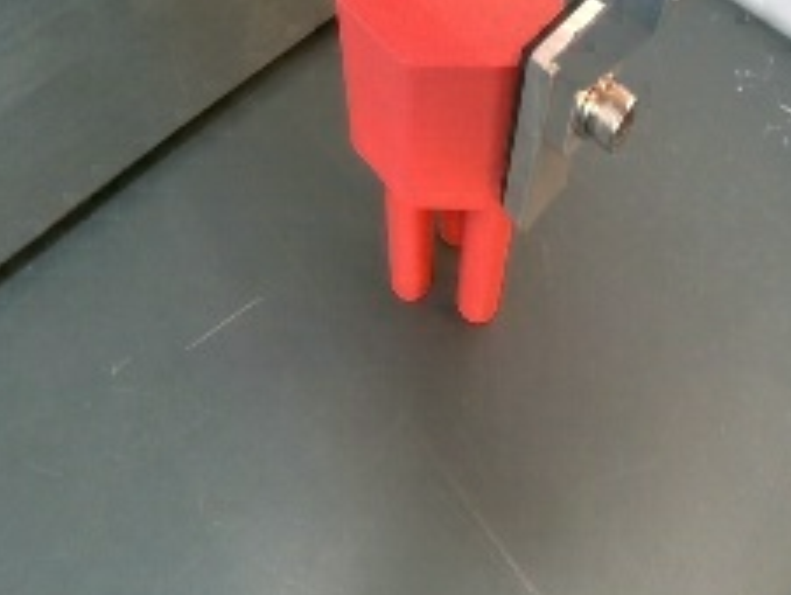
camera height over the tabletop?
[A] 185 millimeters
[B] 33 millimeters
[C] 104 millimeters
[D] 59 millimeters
A
